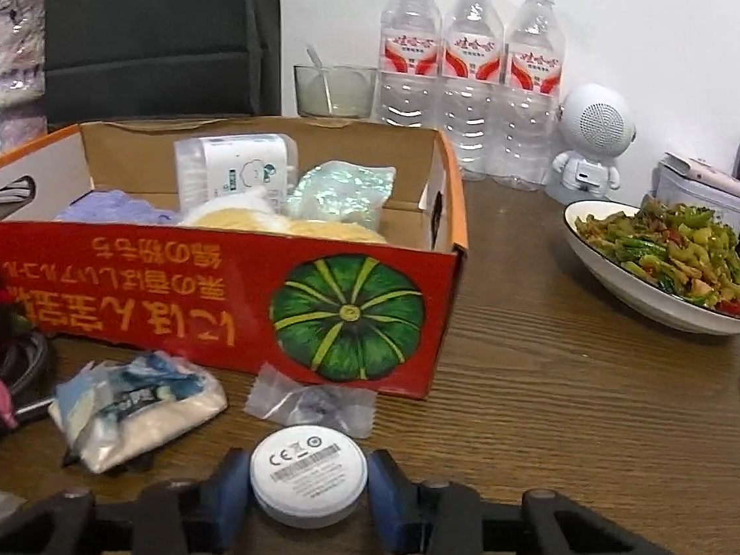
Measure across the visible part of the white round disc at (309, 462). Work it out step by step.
Actual span: about 3.3 cm
Opposite edges: (309, 424), (309, 528)
Span in pixels = 528 - 424 = 104 px
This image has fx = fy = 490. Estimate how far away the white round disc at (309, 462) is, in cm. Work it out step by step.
Distance from the camera = focal length * actual span / span in pixels = 490 * 3.3 / 104 = 15.5 cm
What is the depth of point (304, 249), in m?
0.171
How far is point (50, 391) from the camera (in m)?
0.205
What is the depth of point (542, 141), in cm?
43.7
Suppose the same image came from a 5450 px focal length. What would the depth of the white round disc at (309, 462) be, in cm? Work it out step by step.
Distance from the camera = focal length * actual span / span in pixels = 5450 * 3.3 / 104 = 172.9 cm
